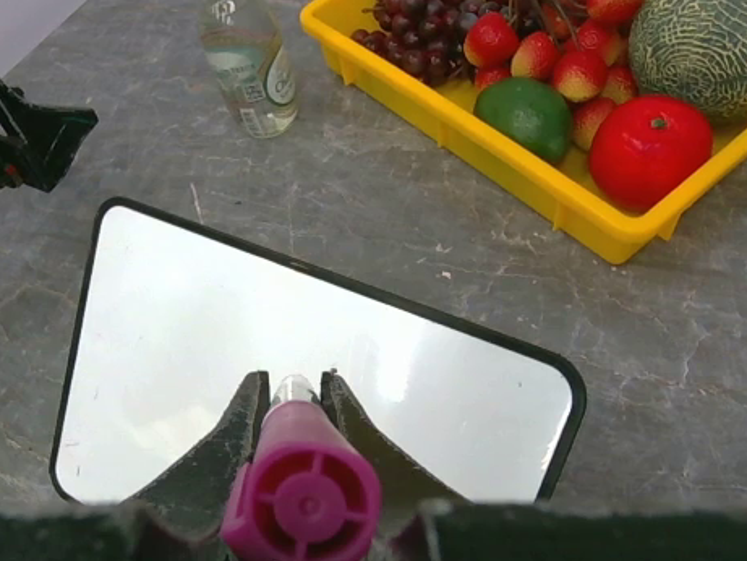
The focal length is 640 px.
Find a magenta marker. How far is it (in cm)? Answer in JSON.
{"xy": [302, 509], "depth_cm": 6.8}
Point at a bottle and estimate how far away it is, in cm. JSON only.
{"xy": [240, 39], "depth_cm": 50.7}
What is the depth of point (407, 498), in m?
0.083
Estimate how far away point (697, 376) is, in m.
0.398
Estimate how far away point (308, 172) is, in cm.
55.9
